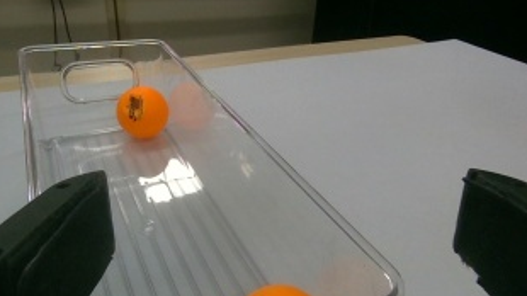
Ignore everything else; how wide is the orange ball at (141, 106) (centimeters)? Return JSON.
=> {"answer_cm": 3.9}
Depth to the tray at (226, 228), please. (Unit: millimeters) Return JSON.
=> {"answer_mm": 229}
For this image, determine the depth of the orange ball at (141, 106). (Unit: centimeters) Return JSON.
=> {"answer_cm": 27.9}
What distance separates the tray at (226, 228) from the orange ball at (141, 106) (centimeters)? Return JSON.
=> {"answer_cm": 11.8}
